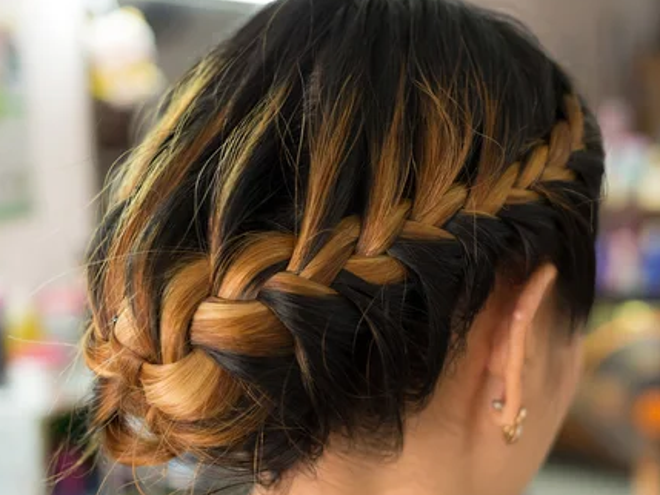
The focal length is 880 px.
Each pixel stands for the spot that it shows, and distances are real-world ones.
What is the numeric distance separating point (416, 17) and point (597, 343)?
1.68m

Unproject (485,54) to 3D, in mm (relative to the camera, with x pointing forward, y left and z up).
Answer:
(583, -103, 128)

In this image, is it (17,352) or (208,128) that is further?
(17,352)

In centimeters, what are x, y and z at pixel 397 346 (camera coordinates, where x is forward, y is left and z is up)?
(52, -4, -6)

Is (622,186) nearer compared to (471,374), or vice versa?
(471,374)

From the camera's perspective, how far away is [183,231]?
0.54 metres

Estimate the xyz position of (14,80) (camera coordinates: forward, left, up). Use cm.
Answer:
(145, 52, 27)

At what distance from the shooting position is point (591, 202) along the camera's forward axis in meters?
0.63

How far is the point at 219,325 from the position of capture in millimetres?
507

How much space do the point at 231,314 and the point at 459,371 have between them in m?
0.18

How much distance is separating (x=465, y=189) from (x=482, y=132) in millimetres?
40

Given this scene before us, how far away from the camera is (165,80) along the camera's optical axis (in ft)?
5.49

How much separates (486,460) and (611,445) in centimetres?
174

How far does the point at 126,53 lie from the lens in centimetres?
160

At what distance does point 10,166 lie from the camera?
1.46 m

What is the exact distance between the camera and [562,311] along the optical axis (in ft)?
2.10

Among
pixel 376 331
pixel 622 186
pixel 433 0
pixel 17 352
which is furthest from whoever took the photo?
pixel 622 186

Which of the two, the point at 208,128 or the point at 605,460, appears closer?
the point at 208,128

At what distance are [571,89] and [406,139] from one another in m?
0.19

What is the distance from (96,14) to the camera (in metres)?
1.56

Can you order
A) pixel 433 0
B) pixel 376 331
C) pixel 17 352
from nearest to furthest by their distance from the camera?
pixel 376 331
pixel 433 0
pixel 17 352

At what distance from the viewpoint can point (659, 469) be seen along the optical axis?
2092 mm

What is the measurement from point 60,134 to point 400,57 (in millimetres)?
1109
